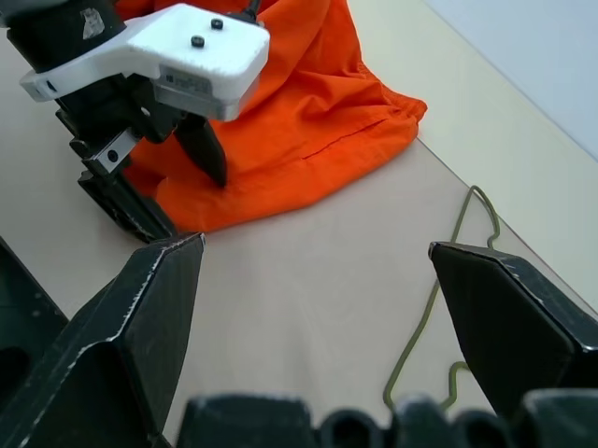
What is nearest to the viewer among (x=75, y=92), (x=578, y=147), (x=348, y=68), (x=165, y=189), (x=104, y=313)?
(x=104, y=313)

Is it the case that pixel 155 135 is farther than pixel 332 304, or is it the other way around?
pixel 332 304

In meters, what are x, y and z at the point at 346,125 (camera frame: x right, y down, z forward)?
(0.048, -0.091, 0.340)

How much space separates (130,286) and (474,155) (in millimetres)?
423

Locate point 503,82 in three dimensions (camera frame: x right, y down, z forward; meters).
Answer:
(0.314, -0.212, 0.547)

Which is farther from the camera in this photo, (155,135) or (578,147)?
(578,147)

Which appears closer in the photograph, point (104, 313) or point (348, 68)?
point (104, 313)

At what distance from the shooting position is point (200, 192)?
263mm

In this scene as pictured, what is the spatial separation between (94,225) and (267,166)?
131mm

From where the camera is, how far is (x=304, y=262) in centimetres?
28.1

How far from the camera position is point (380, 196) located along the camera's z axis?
33.5 centimetres

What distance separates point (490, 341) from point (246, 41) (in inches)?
5.42

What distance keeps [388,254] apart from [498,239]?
13.1 cm

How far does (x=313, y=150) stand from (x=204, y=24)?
0.573ft

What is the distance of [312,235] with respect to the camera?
294 mm

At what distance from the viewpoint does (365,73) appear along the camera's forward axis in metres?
0.36

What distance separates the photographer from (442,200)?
36.0cm

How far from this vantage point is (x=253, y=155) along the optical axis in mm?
289

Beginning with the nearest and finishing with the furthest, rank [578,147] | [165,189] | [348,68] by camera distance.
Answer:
1. [165,189]
2. [348,68]
3. [578,147]

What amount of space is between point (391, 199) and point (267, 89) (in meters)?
0.15

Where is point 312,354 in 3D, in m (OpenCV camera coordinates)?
(0.013, 0.088, 0.249)

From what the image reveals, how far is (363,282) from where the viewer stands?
0.950 feet

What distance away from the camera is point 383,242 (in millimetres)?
314
